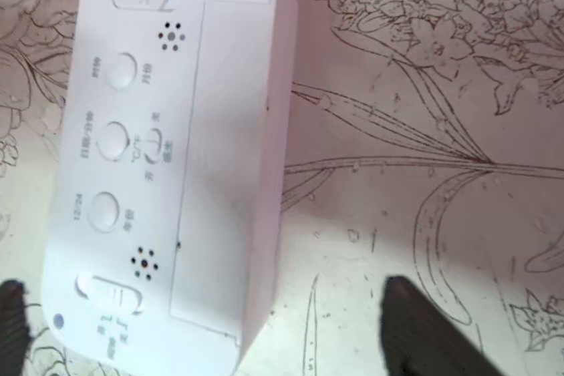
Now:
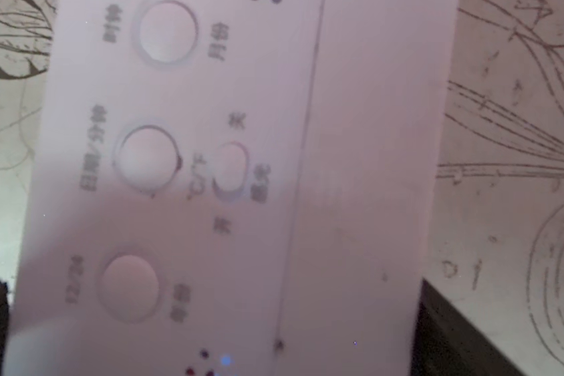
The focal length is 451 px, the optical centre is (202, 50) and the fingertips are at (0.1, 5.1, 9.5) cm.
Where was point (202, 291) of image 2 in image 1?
[139, 213]
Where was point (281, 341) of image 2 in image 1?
[179, 242]
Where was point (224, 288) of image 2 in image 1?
[150, 212]
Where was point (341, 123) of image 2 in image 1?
[212, 117]
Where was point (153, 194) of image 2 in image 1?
[115, 159]
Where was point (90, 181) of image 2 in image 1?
[85, 153]
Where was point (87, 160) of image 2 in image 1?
[83, 141]
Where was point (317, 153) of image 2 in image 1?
[197, 133]
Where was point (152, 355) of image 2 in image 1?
[114, 250]
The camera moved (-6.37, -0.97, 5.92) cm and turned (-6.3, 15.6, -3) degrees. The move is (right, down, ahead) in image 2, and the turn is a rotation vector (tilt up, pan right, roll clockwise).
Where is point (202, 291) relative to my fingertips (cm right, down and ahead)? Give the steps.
In image 1: (139, 213)
Lens distortion: small
With the camera's turn undone = (139, 213) rotated by (6.3, -15.6, 3) degrees = (2, 162)
Disparity in x = 2 - 202 = -200 px
Pixels from centre = 2 - 202 = -200 px
Depth = (focal length * move right - pixels from centre * move ahead) / disparity = (451 * (-6.37) - (-200) * 5.92) / (-200) = (-2872.87 - (-1184)) / (-200) = -1688.87 / (-200) = 8.4 cm
Right of the camera ~ 0.0 cm
Down from the camera ~ 4.2 cm
Offset = (right, down, depth) - fingertips = (0.0, 4.2, 8.4) - (0.1, 5.1, 9.5) = (-0.1, -0.9, -1.1) cm
If I closed now, would that point be between the fingertips? maybe
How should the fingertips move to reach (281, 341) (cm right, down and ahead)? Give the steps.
In image 1: (179, 242)
Lens distortion: small
With the camera's turn undone = (179, 242) rotated by (6.3, -15.6, 3) degrees = (45, 190)
Disparity in x = 45 - 281 = -236 px
Pixels from centre = 45 - 202 = -157 px
Depth = (focal length * move right - pixels from centre * move ahead) / disparity = (451 * (-6.37) - (-157) * 5.92) / (-236) = (-2872.87 - (-929.44)) / (-236) = -1943.43 / (-236) = 8.2 cm
Right of the camera ~ 1.4 cm
Down from the camera ~ 5.0 cm
Offset = (right, down, depth) - fingertips = (1.4, 5.0, 8.2) - (0.1, 5.1, 9.5) = (1.3, -0.1, -1.3) cm
If I closed now, would that point be between the fingertips? yes
